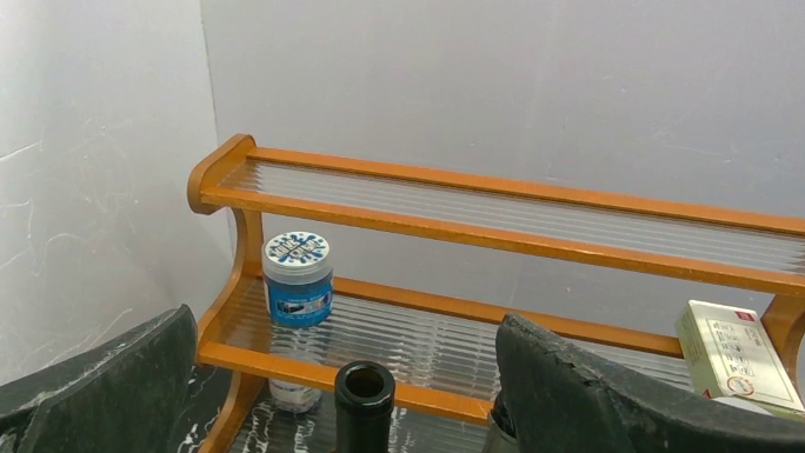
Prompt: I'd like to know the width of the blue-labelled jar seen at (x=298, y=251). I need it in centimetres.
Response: Approximately 5.8 centimetres

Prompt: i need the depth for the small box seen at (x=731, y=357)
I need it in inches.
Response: Approximately 15.8 inches

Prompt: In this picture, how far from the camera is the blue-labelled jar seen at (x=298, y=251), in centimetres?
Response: Approximately 45.8 centimetres

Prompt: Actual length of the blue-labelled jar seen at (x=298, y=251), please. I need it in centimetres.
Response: Approximately 8.7 centimetres

